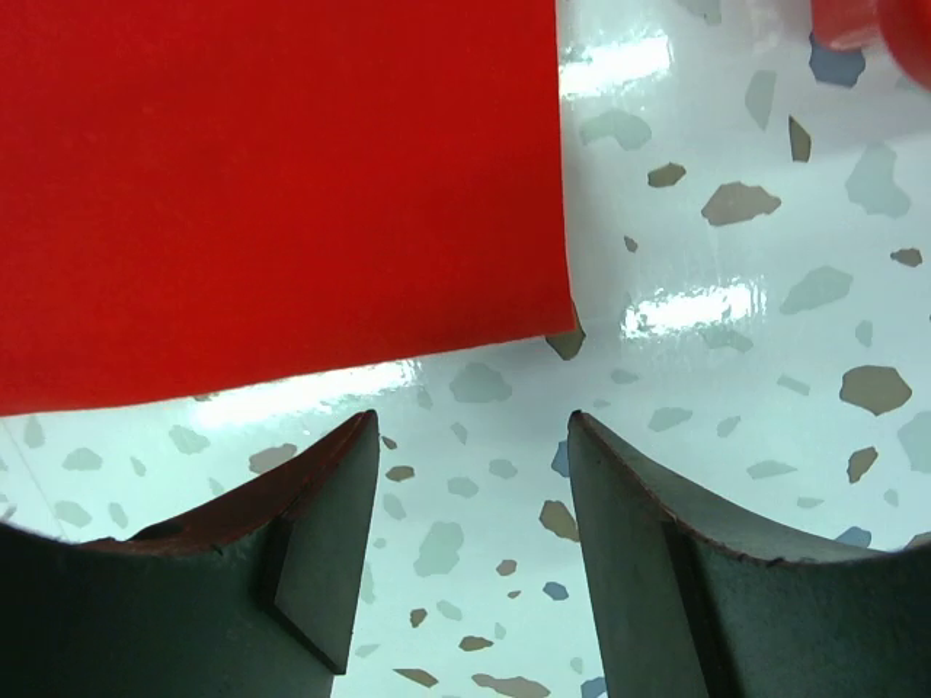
L/R of the red cloth at <256, 189> w.r.t. gripper ... left
the red cloth at <256, 189> depth along approach from the gripper tips (cm) ... 6.8
